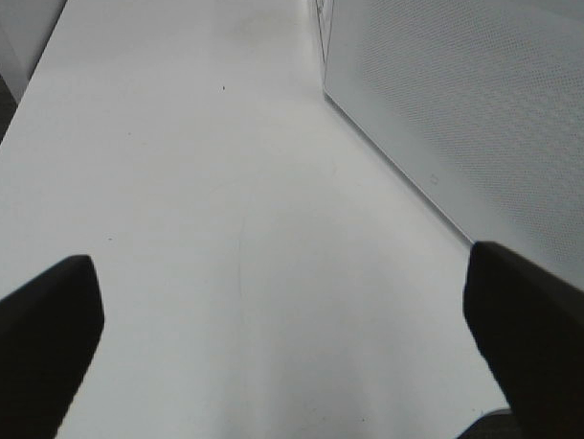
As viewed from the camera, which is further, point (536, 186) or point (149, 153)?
point (149, 153)

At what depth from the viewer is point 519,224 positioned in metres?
0.368

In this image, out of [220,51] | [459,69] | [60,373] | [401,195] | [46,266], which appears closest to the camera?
[60,373]

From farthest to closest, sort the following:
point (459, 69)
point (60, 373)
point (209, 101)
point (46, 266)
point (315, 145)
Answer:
point (209, 101), point (315, 145), point (46, 266), point (459, 69), point (60, 373)

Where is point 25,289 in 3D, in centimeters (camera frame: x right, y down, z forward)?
(-5.5, 1.5, 9.9)

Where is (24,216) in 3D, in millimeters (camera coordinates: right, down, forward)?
(-253, -3, 447)

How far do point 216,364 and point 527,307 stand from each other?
1.008ft

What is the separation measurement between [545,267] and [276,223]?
22.5 cm

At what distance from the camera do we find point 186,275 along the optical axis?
16.34 inches

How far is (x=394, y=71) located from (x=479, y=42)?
0.099 m

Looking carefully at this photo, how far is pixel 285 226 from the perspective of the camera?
1.471 ft

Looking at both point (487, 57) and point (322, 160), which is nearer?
point (487, 57)

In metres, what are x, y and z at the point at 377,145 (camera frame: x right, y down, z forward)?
(0.091, -0.079, 0.501)

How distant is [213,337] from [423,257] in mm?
197

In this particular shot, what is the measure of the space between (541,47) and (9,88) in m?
0.584

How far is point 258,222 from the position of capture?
45.0cm

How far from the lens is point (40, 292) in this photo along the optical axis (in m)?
0.097

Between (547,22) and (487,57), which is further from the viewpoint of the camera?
(487,57)

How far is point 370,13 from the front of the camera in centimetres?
42.1

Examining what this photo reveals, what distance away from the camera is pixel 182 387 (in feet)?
1.182

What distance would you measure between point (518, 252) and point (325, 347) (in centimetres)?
17.0

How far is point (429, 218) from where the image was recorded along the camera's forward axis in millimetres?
459

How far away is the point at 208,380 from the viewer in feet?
1.195
